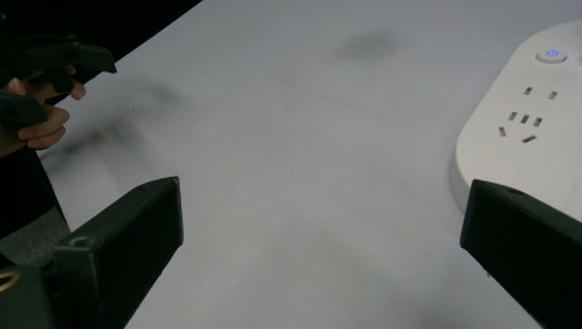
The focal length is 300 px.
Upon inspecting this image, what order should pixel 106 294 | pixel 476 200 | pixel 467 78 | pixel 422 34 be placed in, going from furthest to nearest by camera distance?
pixel 422 34 → pixel 467 78 → pixel 476 200 → pixel 106 294

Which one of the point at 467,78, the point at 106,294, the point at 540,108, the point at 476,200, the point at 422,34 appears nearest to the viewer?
the point at 106,294

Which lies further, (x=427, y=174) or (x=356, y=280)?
(x=427, y=174)

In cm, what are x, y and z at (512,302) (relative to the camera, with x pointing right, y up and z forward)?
(11.4, -7.0, 15.1)

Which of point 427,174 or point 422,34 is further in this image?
point 422,34

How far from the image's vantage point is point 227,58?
1.309ft

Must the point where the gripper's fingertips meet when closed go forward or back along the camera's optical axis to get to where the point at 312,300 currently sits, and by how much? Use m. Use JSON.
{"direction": "forward", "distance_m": 0.071}

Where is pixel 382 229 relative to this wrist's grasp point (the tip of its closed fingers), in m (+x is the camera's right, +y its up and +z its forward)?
(0.052, -0.034, 0.083)

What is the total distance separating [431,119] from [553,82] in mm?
74

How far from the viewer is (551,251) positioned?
66 millimetres

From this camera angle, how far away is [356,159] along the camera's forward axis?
0.234m

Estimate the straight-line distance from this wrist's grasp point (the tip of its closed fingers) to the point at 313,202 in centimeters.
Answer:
11.4

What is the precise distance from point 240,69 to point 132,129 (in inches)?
6.15

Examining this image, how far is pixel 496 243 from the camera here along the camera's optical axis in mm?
81

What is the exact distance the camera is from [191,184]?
279mm

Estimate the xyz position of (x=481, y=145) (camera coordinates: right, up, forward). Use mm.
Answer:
(112, 11, 174)

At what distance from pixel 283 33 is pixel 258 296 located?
1.064 feet

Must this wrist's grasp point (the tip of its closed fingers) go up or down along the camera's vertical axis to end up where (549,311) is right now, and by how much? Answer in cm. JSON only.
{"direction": "down", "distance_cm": 2.5}

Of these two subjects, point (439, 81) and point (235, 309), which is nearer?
point (235, 309)

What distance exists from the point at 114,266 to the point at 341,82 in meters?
0.268

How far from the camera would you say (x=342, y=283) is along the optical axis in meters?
0.184

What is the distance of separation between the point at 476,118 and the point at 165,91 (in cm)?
36.7

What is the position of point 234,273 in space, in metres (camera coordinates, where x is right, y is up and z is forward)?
(-0.040, -0.077, 0.212)

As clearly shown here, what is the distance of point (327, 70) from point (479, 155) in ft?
0.604

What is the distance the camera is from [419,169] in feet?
0.693

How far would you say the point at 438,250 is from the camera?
0.176m

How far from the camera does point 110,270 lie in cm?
6.1
